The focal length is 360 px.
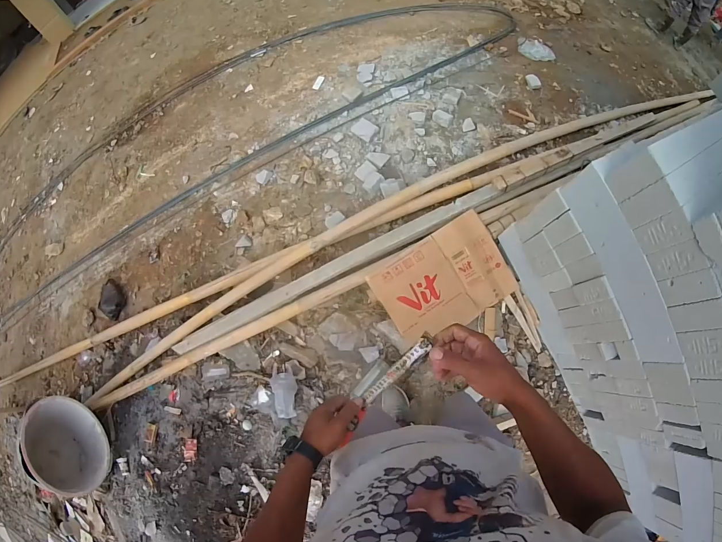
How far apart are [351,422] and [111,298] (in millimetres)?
1765

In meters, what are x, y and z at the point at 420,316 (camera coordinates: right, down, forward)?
(0.256, 0.194, 1.506)

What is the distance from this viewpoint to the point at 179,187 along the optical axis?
1.848 meters

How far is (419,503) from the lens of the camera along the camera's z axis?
1.000 ft

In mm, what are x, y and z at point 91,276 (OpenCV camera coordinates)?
(-1708, -6, 1774)

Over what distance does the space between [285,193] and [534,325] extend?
1.386 meters

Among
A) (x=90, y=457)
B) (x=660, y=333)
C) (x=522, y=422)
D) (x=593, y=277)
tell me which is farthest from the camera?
(x=90, y=457)

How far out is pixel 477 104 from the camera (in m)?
1.788

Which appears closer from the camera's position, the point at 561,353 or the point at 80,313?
the point at 561,353

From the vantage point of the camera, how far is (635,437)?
0.945m

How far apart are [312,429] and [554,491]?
0.387 meters

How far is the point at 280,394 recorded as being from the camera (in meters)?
1.349

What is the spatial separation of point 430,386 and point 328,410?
0.912 metres

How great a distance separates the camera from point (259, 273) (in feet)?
5.222

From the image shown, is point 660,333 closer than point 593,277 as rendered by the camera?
Yes

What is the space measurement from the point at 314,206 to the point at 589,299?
131.2cm

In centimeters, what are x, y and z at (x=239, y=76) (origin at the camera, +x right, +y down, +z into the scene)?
(-79.5, -128.7, 198.2)

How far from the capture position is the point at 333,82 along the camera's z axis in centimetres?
193.8

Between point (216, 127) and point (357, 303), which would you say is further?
point (216, 127)

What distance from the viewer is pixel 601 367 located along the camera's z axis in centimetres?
106.9

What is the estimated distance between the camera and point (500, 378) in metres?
0.414

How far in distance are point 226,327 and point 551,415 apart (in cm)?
142.5

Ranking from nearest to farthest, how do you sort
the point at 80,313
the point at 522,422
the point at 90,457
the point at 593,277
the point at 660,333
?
the point at 522,422 < the point at 660,333 < the point at 593,277 < the point at 90,457 < the point at 80,313
